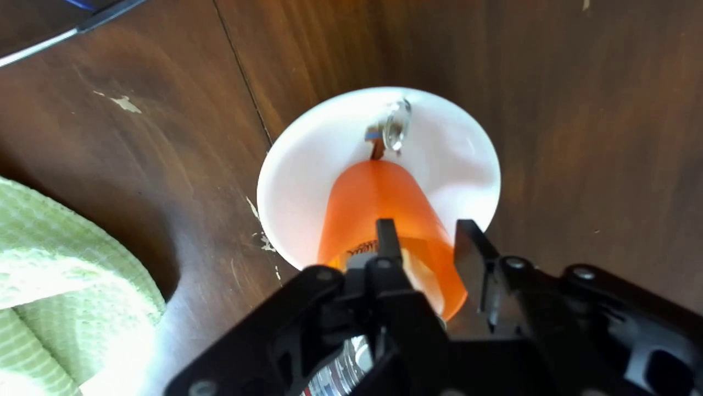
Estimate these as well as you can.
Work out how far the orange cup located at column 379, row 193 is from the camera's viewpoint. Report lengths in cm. around 20.2 centimeters
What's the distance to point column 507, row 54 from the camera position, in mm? around 216 millimeters
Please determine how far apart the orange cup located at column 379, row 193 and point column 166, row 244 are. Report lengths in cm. around 16.3 centimeters
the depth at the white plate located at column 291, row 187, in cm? around 22.6 centimeters
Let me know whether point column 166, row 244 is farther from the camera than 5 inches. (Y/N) Y
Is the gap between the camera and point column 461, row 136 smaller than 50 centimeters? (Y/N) Y
